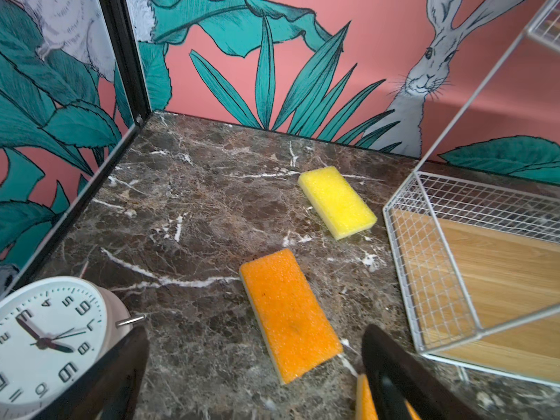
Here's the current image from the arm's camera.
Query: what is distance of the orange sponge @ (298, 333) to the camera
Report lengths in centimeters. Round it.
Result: 24
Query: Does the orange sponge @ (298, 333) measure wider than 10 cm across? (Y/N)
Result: N.
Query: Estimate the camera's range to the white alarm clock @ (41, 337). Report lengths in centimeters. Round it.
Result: 19
